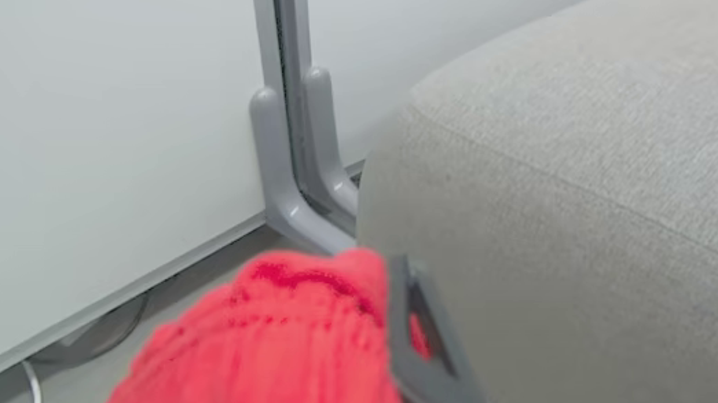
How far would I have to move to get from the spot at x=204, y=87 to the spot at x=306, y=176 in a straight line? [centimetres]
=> 21.4 cm
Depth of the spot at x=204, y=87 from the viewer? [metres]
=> 0.742 m
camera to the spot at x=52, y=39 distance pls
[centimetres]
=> 61.6 cm
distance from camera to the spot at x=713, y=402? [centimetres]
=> 37.4 cm
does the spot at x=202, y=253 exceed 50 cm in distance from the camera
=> Yes
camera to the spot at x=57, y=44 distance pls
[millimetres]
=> 619 mm
